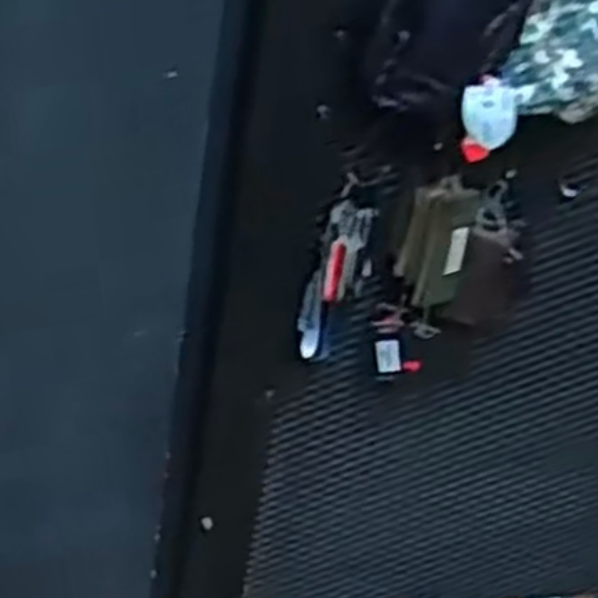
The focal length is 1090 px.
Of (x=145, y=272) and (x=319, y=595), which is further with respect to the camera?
(x=319, y=595)

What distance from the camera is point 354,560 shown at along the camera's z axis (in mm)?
1553

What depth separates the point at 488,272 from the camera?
4.105 ft

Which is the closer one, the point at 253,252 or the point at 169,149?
the point at 169,149

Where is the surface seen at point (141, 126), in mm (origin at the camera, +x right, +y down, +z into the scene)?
(-123, -134, 856)

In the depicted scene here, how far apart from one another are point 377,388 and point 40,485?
0.496m

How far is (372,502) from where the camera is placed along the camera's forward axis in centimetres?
149.9

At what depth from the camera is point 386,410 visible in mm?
1402

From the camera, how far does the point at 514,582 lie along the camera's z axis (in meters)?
1.628

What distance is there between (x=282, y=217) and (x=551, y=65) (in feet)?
0.974

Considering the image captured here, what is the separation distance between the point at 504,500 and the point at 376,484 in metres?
0.203

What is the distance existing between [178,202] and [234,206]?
0.266 m

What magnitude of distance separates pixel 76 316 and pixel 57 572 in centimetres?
33.1

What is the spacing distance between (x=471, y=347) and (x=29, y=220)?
2.250 feet

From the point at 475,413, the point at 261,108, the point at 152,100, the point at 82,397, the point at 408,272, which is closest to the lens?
the point at 152,100

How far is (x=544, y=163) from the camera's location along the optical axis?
1.232 m

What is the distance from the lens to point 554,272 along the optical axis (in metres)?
1.339

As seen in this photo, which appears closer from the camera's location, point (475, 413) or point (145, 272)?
point (145, 272)

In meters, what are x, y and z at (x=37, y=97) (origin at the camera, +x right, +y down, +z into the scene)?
(-0.197, -0.152, 0.823)

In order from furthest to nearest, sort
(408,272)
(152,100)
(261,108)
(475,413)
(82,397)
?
1. (475,413)
2. (408,272)
3. (261,108)
4. (82,397)
5. (152,100)

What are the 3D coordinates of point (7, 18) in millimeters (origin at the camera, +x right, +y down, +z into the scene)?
(-210, -202, 791)

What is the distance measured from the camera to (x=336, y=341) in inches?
50.59

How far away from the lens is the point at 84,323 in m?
0.916
